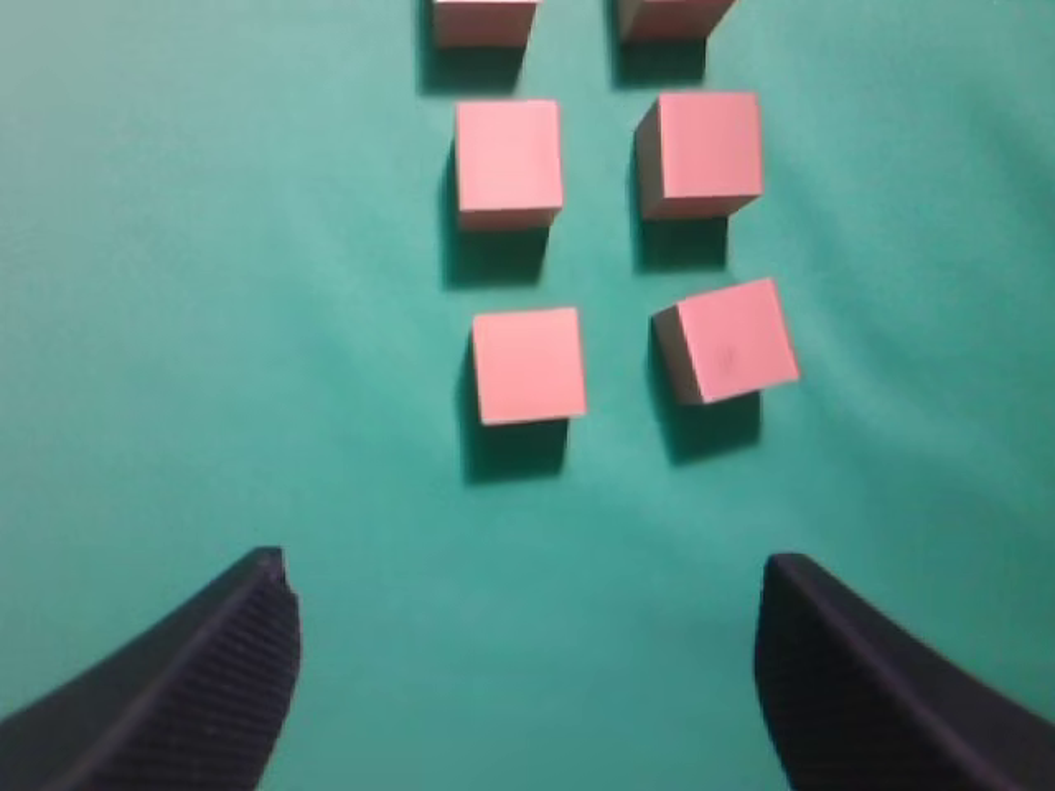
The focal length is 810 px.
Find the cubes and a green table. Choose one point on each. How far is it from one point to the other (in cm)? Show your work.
Cubes: at (528, 365), depth ~ 22.9 cm
Green table: at (215, 330), depth ~ 24.8 cm
Difference across the image ~ 9.6 cm
Depth difference = 24.8 - 22.9 = 1.9 cm
Total distance = sqrt(difference across the image**2 + depth difference**2) = sqrt(9.6**2 + 1.9**2) = 9.8 cm
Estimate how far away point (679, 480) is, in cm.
25.8
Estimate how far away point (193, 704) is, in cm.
8.5
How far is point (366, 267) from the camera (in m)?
0.253
